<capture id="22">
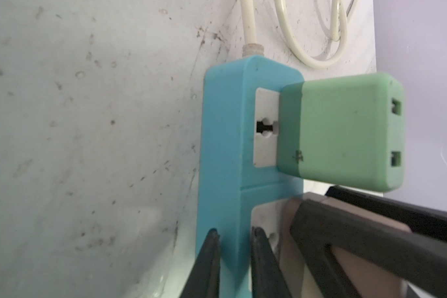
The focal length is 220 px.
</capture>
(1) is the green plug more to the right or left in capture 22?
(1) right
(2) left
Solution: (1)
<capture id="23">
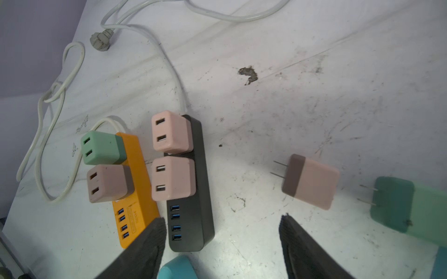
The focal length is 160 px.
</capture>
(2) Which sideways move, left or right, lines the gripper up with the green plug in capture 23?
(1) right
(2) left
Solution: (2)
